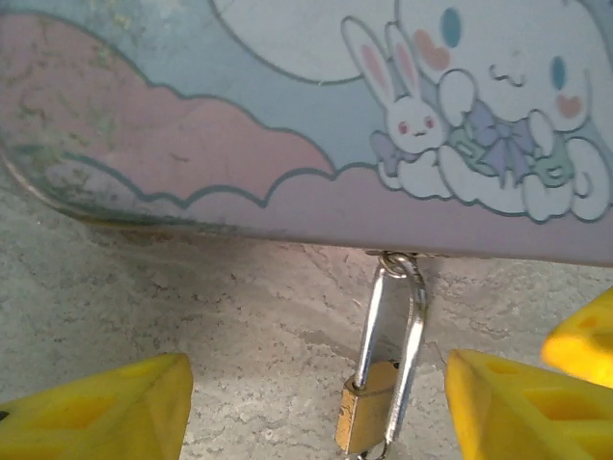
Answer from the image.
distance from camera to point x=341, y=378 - 15 cm
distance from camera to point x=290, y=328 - 14 cm
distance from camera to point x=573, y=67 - 9 cm
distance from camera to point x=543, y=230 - 9 cm
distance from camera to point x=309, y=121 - 6 cm
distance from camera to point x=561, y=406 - 7 cm
